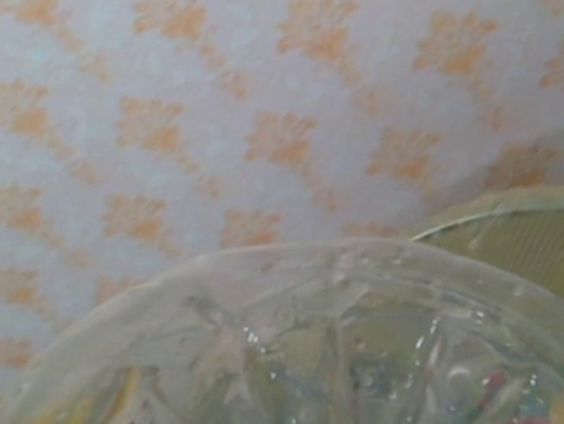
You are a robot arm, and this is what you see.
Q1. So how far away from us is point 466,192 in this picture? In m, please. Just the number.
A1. 0.512

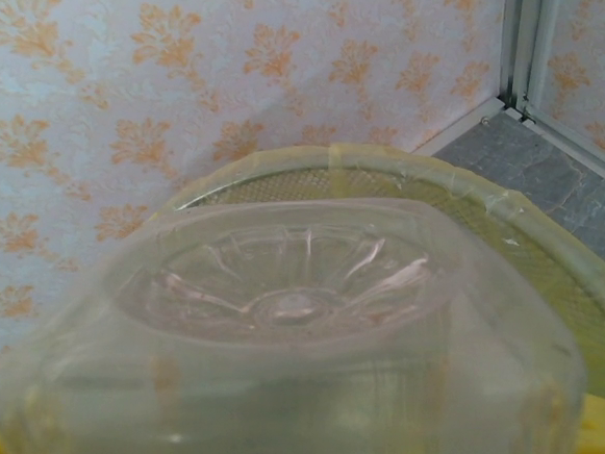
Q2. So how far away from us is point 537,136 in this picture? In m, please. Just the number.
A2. 0.481

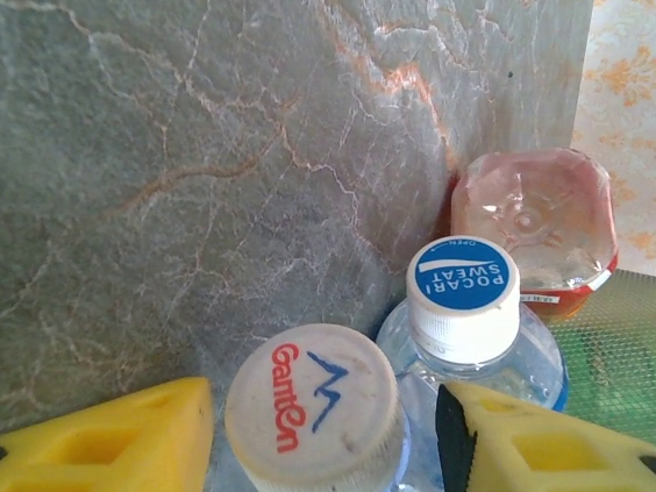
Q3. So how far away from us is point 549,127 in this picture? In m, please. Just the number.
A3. 0.331

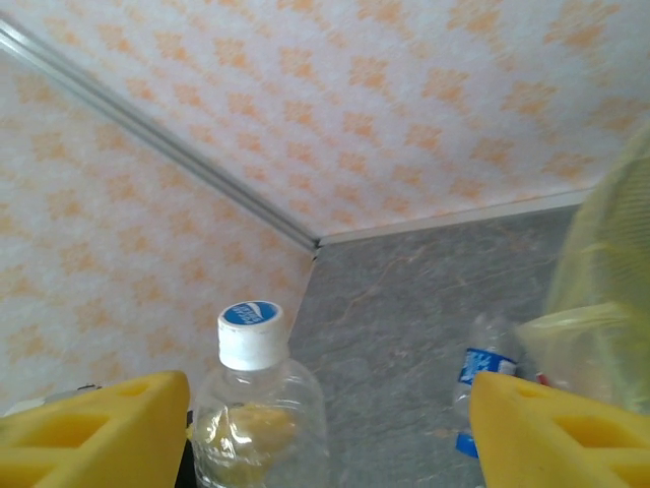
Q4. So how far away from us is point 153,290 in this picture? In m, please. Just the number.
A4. 0.722

